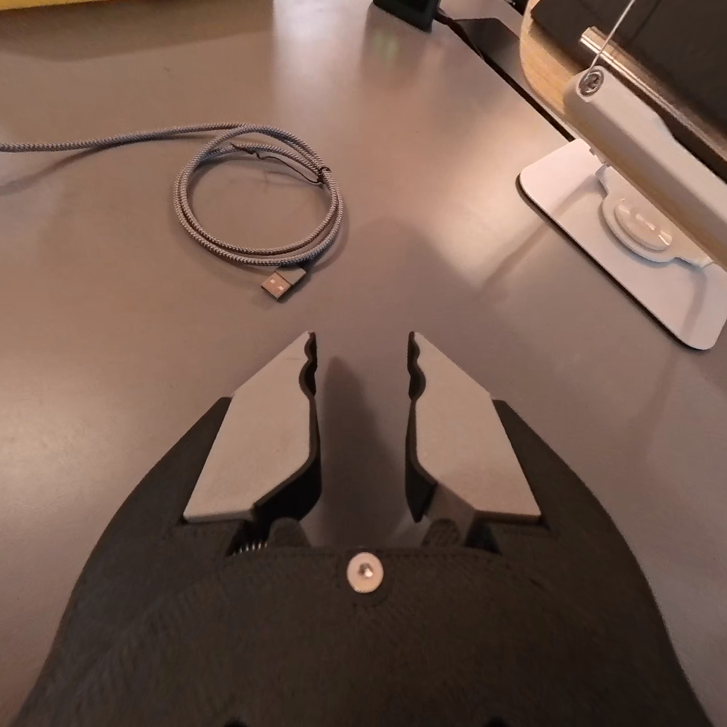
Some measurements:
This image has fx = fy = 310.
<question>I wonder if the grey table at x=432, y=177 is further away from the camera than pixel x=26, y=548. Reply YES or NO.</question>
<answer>YES</answer>
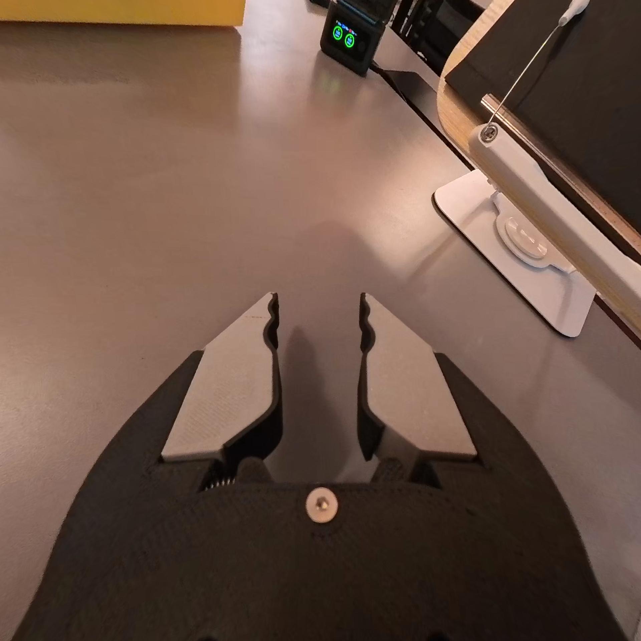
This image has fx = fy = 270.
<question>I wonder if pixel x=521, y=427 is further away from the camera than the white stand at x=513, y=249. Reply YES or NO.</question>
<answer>NO</answer>
